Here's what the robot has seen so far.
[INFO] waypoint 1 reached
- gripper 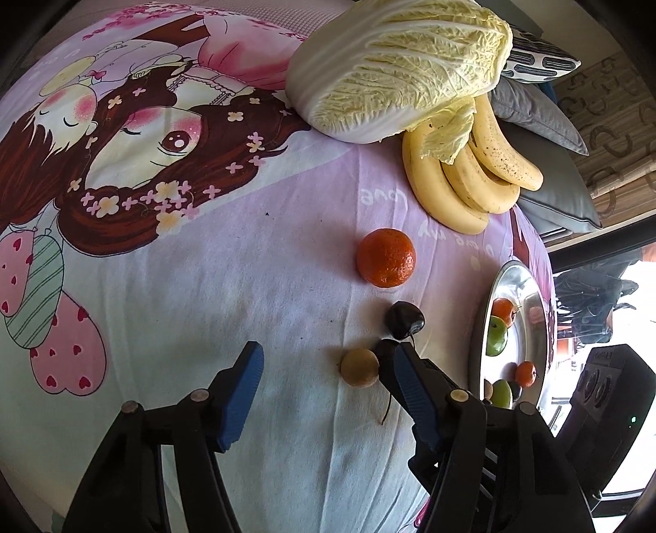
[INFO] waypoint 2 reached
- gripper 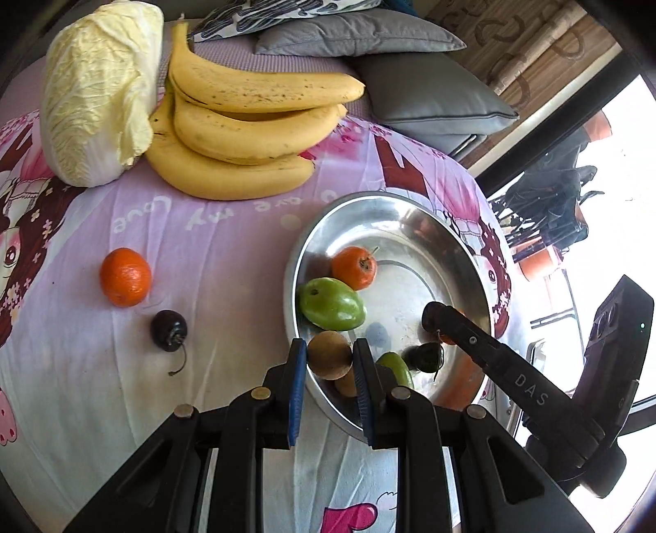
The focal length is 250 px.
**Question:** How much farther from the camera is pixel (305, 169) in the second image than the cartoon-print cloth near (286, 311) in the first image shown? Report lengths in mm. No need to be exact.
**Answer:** 82 millimetres

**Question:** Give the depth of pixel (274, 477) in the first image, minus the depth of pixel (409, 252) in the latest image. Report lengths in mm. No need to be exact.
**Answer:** -141 millimetres

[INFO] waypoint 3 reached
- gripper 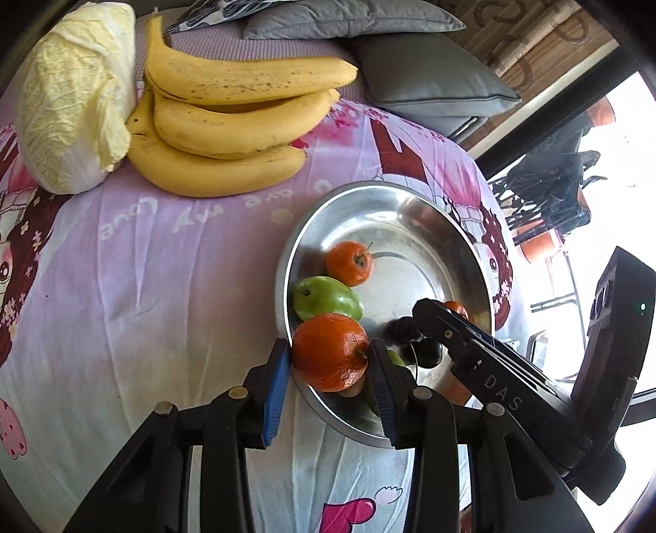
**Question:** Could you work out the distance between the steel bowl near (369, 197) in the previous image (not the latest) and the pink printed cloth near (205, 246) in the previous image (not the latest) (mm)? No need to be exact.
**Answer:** 146 millimetres

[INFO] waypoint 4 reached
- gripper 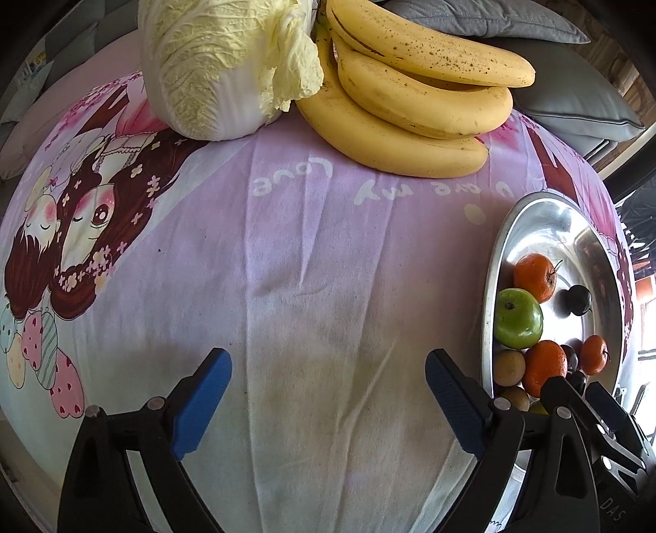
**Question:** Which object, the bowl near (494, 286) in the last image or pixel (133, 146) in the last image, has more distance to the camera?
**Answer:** Pixel (133, 146) in the last image

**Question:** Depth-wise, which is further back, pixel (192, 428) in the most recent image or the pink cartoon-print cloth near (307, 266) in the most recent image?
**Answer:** The pink cartoon-print cloth near (307, 266) in the most recent image

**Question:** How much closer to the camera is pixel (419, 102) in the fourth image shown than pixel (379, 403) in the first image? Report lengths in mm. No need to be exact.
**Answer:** 44 millimetres

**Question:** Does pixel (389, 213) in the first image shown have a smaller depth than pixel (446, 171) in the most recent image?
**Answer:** No

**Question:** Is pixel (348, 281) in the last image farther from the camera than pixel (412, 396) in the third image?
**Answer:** Yes

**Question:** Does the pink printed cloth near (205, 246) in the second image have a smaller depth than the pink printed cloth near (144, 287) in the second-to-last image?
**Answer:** No

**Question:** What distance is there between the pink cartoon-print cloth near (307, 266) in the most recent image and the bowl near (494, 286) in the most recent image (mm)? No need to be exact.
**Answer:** 105 millimetres

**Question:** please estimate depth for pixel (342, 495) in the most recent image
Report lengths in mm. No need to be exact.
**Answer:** 107 millimetres

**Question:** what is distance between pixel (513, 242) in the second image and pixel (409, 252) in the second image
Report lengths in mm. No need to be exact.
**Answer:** 952 millimetres

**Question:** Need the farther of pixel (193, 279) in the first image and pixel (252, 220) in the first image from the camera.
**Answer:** Pixel (252, 220) in the first image

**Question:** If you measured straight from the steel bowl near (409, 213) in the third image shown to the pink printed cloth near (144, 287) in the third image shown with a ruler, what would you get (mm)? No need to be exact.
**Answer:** 244 millimetres

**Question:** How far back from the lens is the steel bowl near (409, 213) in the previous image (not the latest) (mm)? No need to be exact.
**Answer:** 238 millimetres

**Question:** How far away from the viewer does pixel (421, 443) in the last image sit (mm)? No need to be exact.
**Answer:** 118 millimetres

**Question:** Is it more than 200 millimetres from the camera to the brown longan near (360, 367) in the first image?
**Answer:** No

